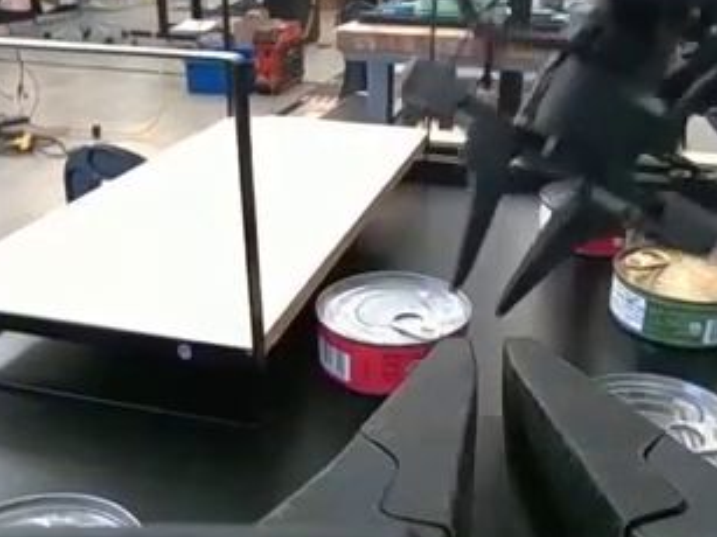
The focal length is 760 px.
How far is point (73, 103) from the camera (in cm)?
370.9
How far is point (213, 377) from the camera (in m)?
0.41
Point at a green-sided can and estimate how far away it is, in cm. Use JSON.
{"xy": [683, 295], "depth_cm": 43.9}
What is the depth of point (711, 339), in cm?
44.3
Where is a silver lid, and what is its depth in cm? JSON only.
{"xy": [391, 309], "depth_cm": 40.9}
